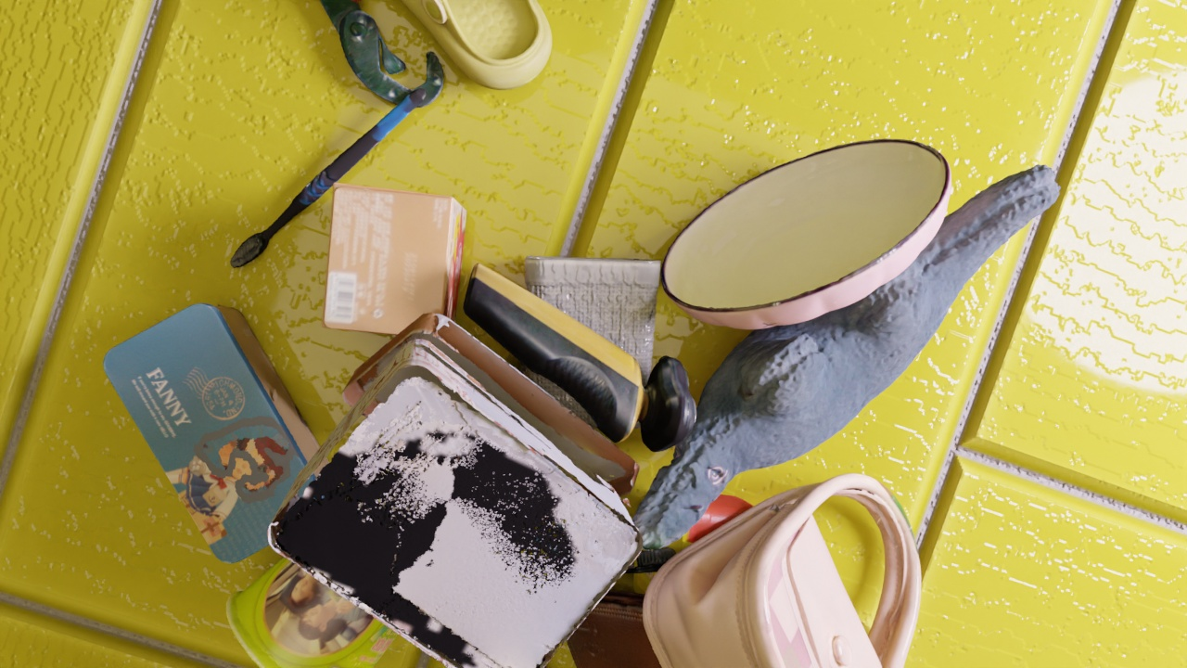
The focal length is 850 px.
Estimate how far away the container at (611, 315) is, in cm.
59.6
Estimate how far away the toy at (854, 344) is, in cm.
57.7
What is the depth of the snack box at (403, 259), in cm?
58.0
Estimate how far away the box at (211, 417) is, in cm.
59.7
